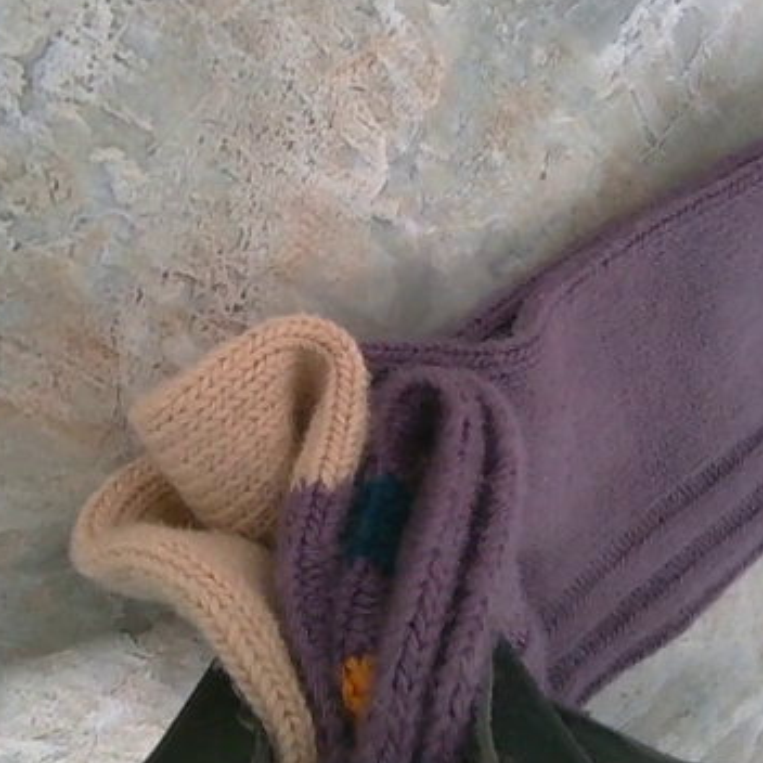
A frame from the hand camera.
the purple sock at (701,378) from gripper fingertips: 7.1 cm
